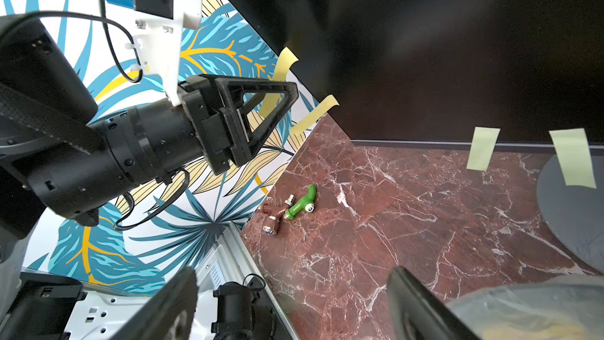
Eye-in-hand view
Q: Are my finger tips less than 20 inches off from the pale yellow sticky note seen at (566, 150)? Write 1 for yes and 0 for no.
A: 1
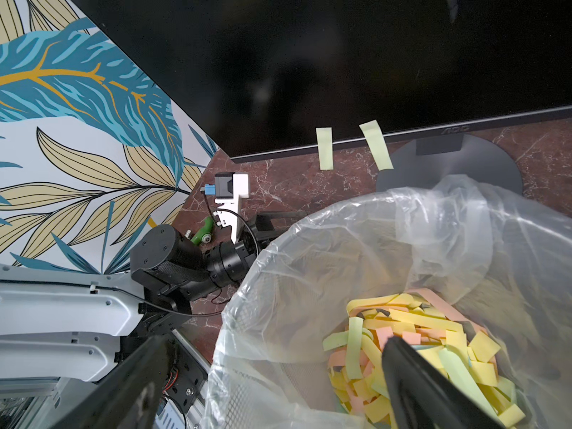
Q: Are my finger tips less than 5 inches off from the pale green sticky note seen at (323, 133)? Write 1 for yes and 0 for no.
A: 0
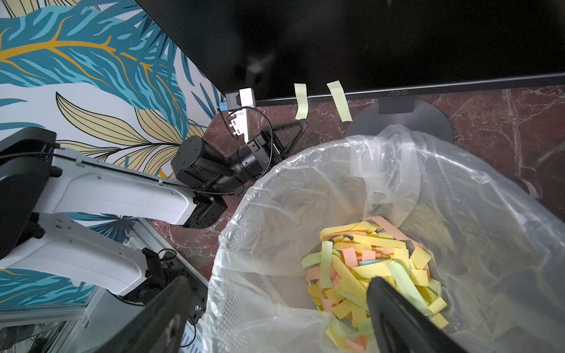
Q: Are my finger tips less than 20 inches off from the yellow sticky note seen at (420, 258)? Write 1 for yes and 0 for no.
A: 1
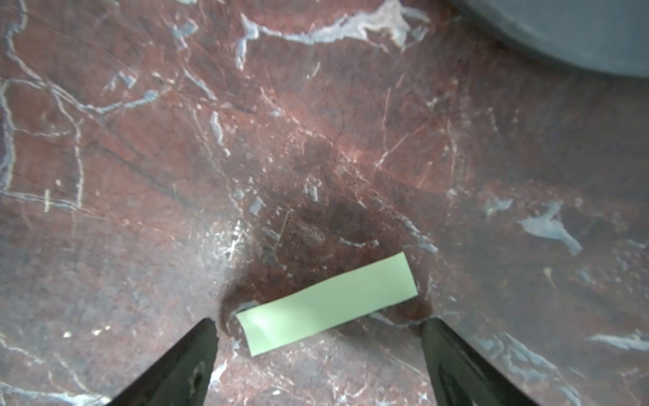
Q: Are my finger tips less than 3 inches off from the pale green sticky note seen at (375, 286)? Write 1 for yes and 0 for no.
A: 1
